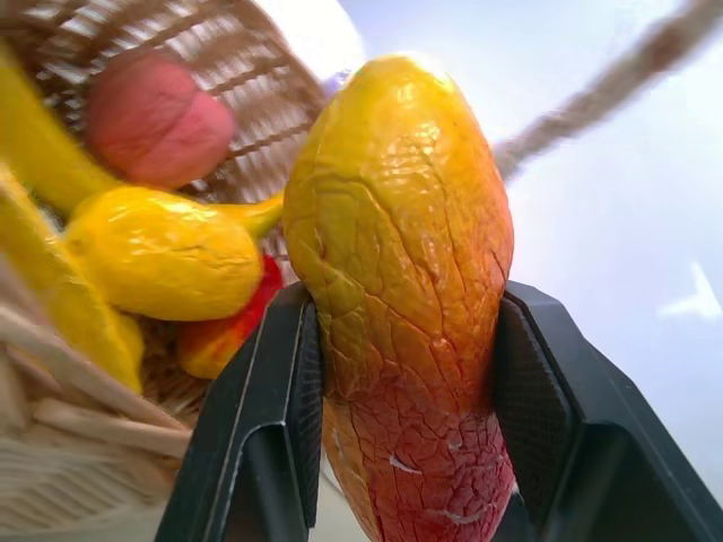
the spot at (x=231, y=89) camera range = 222mm
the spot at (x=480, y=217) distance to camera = 74mm
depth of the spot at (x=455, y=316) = 73mm
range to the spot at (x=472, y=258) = 74mm
